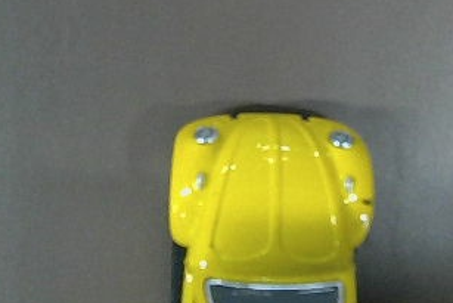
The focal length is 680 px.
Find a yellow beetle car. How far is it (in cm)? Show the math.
Location: (270, 188)
Opposite edges: (182, 287), (356, 287)
Size in pixels = 356 - 182 = 174 px
Actual size ≈ 3.7 cm
Depth = focal length * actual size / size in pixels = 680 * 3.7 / 174 = 14.5 cm
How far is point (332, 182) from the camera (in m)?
0.15
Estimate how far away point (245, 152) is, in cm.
15.1
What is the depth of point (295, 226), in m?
0.14
